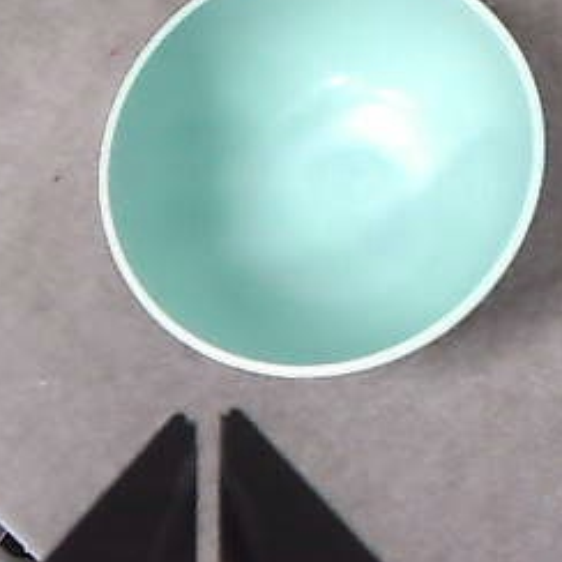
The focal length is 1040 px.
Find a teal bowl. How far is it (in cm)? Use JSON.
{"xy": [325, 162], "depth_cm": 33.2}
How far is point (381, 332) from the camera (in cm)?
28.0
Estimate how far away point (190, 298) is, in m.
0.30
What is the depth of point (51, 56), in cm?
38.1
